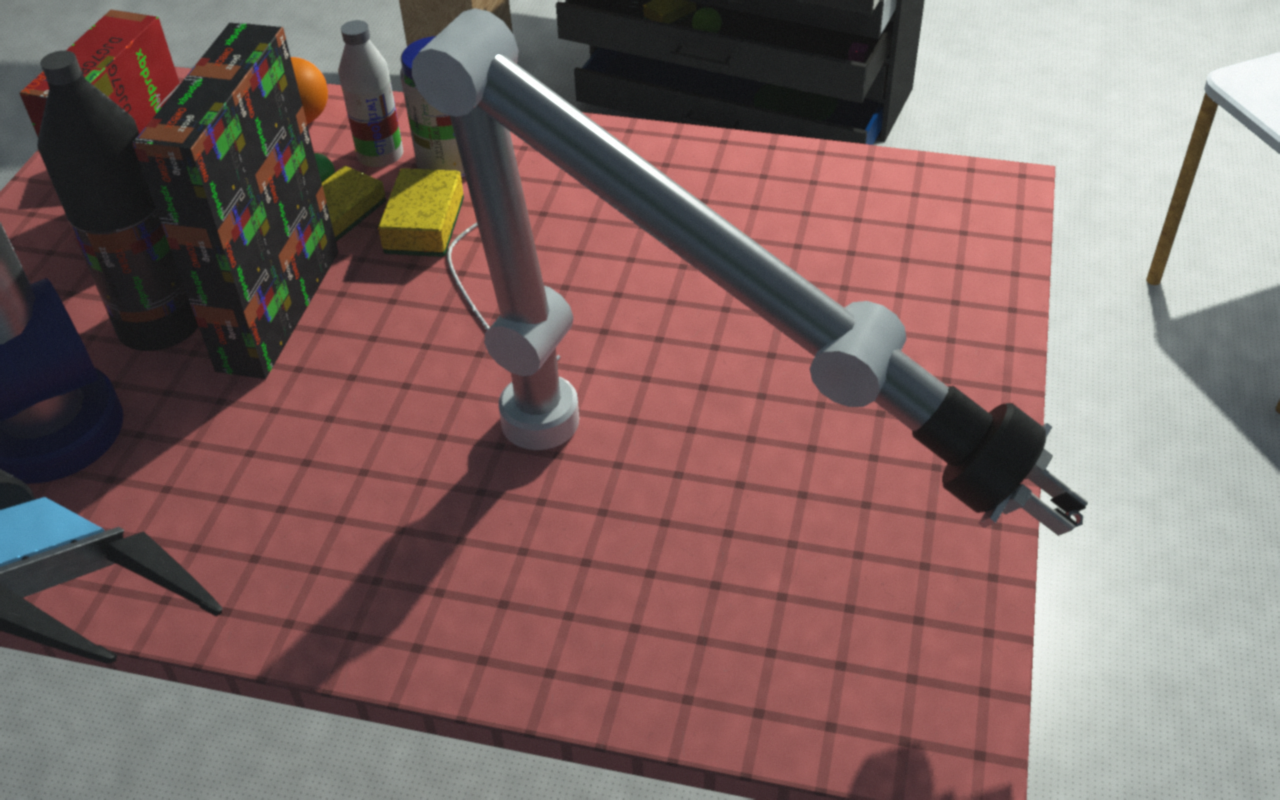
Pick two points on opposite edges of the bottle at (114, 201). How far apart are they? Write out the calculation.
Physical span ≈ 31.5 cm
Opposite edges: (52, 53), (174, 344)
Span in the image = √((174 − 52)² + (344 − 53)²) = 316 px
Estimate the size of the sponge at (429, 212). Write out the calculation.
Physical span ≈ 7.9 cm
Opposite edges: (384, 210), (458, 214)
Span in the image = √((458 − 384)² + (214 − 210)²) = 74 px
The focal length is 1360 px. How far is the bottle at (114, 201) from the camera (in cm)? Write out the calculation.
Depth = focal length × physical span ÷ span in the image = 1360 × 31.5 ÷ 316 = 135.6 cm
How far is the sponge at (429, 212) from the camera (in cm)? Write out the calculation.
Depth = focal length × physical span ÷ span in the image = 1360 × 7.9 ÷ 74 = 145.2 cm
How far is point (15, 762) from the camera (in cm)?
201.5
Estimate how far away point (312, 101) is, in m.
1.606
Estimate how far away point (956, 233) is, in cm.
147.1
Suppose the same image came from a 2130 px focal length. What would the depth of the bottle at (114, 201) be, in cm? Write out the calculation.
Depth = focal length × physical span ÷ span in the image = 2130 × 31.5 ÷ 316 = 212.3 cm
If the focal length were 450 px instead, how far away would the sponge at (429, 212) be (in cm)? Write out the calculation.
Depth = focal length × physical span ÷ span in the image = 450 × 7.9 ÷ 74 = 48.0 cm
